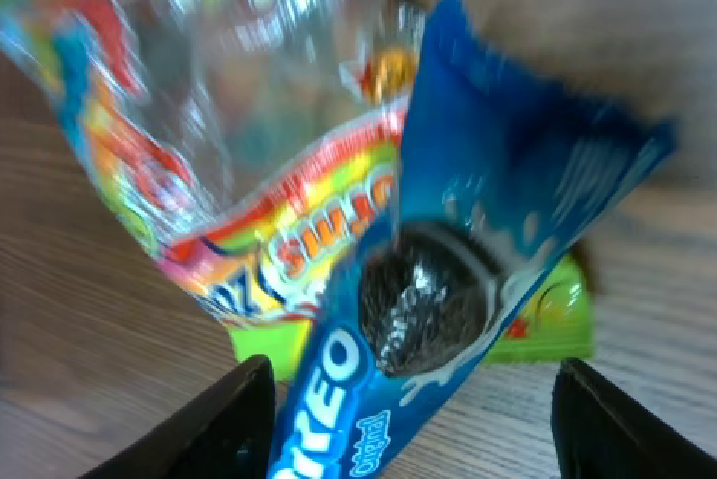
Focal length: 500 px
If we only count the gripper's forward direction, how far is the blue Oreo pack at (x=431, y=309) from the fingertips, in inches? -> 0.8 in
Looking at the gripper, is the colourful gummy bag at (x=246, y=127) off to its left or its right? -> Left
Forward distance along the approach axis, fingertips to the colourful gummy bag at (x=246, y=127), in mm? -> 56 mm
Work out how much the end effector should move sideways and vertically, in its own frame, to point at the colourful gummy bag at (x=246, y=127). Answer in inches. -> 1.7 in left, 1.3 in up
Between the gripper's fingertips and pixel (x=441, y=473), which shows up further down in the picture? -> Pixel (x=441, y=473)
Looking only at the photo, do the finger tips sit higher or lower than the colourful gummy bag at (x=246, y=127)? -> Lower
